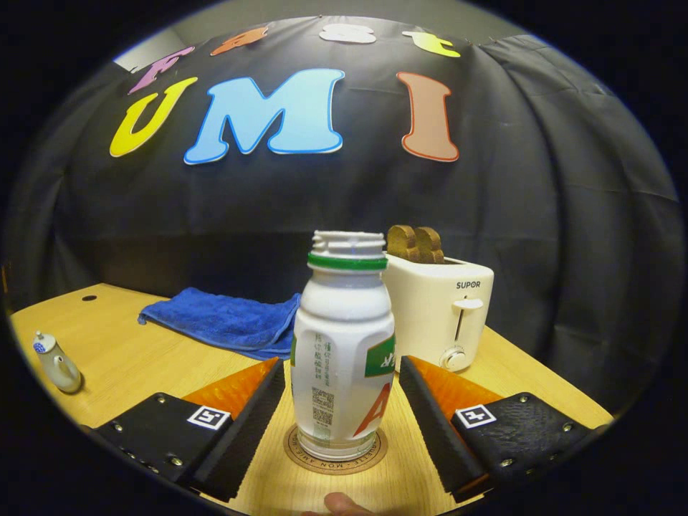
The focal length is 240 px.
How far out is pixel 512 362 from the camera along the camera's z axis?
251mm

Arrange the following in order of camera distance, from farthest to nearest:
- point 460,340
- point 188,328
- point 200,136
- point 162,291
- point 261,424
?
point 162,291
point 200,136
point 188,328
point 460,340
point 261,424

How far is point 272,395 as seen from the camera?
0.337 ft

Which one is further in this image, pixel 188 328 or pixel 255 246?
pixel 255 246

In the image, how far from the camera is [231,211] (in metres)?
0.41

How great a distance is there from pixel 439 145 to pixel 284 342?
53.0 cm

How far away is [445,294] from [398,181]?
0.975 feet

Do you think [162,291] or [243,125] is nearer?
[243,125]

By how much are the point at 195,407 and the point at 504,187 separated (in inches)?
24.36

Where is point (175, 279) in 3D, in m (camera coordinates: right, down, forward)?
(-0.409, 0.055, 0.441)

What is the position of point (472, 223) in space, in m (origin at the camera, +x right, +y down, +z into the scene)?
(0.285, -0.087, 0.443)

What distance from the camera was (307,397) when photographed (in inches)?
3.71

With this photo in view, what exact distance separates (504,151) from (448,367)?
0.55 metres

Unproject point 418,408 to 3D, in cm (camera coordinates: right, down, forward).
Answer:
(4.0, 9.0, 9.1)

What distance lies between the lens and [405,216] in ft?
1.43

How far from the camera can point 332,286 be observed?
0.302 ft

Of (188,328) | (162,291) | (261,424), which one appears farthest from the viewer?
(162,291)

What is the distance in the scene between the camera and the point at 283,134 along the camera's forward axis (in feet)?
1.27

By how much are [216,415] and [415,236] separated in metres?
0.30

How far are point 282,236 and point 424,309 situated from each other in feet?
1.00

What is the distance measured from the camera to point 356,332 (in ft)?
0.28

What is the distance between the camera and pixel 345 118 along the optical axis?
0.39 meters
